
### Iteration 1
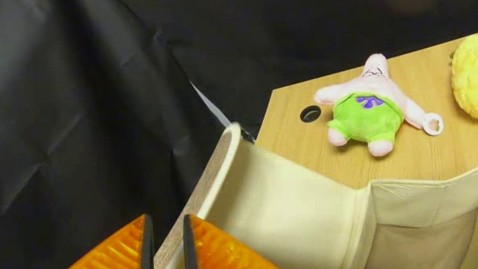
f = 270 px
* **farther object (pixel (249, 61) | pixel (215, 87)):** Pixel (215, 87).
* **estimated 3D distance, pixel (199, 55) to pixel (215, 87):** 168 mm.

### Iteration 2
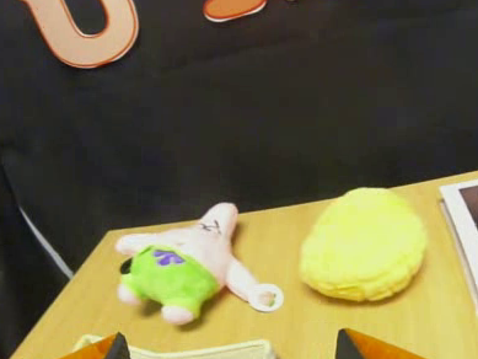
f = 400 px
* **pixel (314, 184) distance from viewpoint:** 796 mm.
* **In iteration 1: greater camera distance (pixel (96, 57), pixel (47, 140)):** Pixel (96, 57).

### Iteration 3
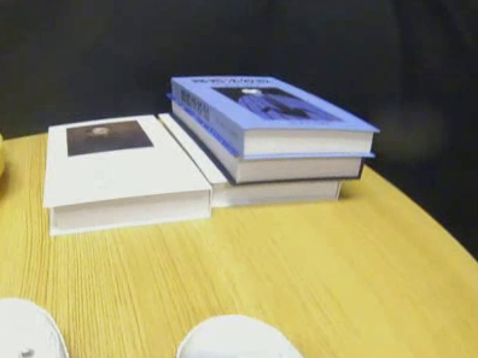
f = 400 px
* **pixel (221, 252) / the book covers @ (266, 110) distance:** 180 mm.
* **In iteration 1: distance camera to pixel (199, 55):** 919 mm.

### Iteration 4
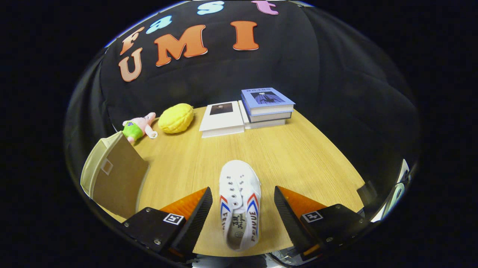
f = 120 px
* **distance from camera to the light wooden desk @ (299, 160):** 295 mm.
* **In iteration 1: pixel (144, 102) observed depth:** 839 mm.
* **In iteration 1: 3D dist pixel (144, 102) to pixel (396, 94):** 728 mm.
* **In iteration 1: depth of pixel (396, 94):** 423 mm.
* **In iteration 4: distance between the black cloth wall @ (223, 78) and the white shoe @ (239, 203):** 720 mm.
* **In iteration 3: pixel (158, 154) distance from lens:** 451 mm.
